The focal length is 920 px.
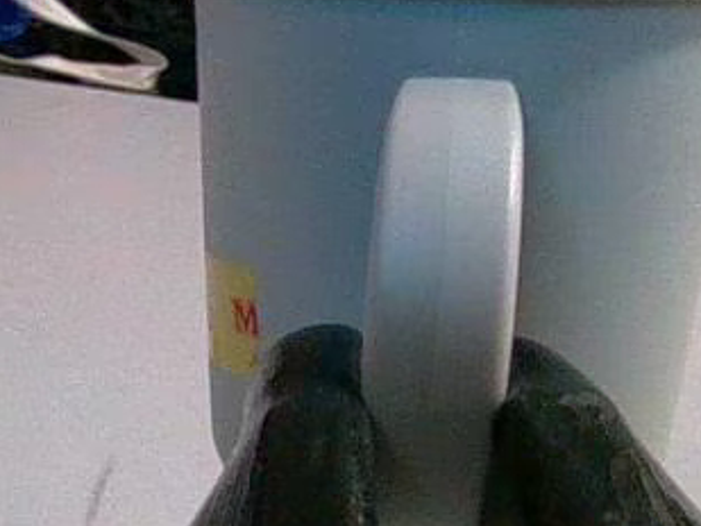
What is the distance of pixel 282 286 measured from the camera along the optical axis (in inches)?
4.96

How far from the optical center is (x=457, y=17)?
10.1 centimetres

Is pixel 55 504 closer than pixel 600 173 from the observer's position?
No

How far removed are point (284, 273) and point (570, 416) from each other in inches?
2.23

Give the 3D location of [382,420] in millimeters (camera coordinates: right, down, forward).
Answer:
(3, 14, 83)

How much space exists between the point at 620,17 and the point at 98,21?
87.2 centimetres

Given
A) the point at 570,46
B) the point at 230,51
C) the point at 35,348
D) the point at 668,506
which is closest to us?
the point at 668,506

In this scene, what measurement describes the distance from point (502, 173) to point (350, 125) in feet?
0.10

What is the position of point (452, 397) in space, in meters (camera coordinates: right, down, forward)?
(0.009, 0.012, 0.080)

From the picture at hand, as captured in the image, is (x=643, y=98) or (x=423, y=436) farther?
(x=643, y=98)

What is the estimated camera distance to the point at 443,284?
0.08m

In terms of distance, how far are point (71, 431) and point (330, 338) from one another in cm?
17.4

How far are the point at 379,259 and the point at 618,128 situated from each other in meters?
0.04

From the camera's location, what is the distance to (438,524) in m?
0.09

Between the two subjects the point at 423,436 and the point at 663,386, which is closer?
the point at 423,436

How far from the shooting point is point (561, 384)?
3.27 inches

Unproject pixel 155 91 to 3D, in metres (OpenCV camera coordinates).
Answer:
(-0.155, -0.136, 0.743)

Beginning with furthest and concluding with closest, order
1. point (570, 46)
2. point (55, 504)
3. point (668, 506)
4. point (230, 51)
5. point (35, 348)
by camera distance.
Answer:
point (35, 348) > point (55, 504) > point (230, 51) > point (570, 46) > point (668, 506)

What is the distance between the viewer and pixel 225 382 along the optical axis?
0.478 ft

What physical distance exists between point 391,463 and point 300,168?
0.148 ft

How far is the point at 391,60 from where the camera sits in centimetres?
10.4

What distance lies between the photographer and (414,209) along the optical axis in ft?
0.27

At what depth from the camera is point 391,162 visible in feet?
0.28
